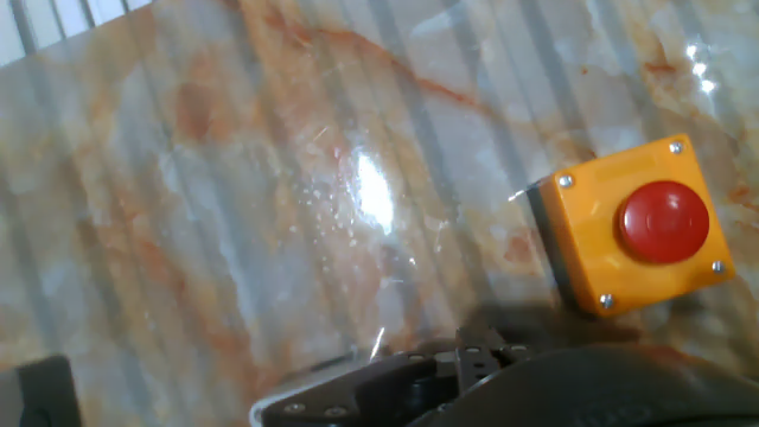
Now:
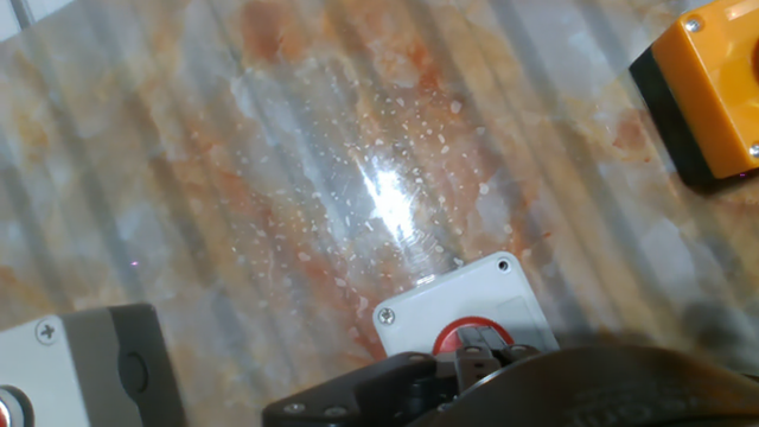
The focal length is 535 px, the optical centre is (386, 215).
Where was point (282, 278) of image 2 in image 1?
[189, 346]
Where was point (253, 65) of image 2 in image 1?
[182, 143]
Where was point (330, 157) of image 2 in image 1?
[246, 238]
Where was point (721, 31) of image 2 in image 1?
[590, 191]
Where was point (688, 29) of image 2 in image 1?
[561, 184]
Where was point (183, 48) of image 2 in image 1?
[118, 117]
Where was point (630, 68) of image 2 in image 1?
[526, 191]
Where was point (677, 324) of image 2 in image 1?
out of view
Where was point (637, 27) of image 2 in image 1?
[540, 151]
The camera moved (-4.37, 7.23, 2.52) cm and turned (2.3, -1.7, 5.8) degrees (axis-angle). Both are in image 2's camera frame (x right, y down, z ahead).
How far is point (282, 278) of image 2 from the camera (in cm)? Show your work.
Match in image 1: (189, 346)
Lens distortion: small
With the camera's turn undone = (189, 346) rotated by (-2.3, 1.7, -5.8) degrees = (220, 386)
Parallax in y = 386 - 278 = 108 px
Pixels from centre = 386 - 215 = 171 px
Depth = (focal length × move down - pixels from centre × move ahead) / parallax = (535 × 7.23 - 171 × 2.52) / 108 = (3868.05 - 430.92) / 108 = 3437.13 / 108 = 31.8 cm
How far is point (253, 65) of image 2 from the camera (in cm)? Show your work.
Match in image 1: (182, 143)
Lens distortion: small
With the camera's turn undone = (182, 143) rotated by (-2.3, 1.7, -5.8) degrees = (196, 185)
Parallax in y = 185 - 65 = 120 px
Pixels from centre = 185 - 215 = -30 px
Depth = (focal length × move down - pixels from centre × move ahead) / parallax = (535 × 7.23 - (-30) × 2.52) / 120 = (3868.05 - (-75.6)) / 120 = 3943.65 / 120 = 32.9 cm
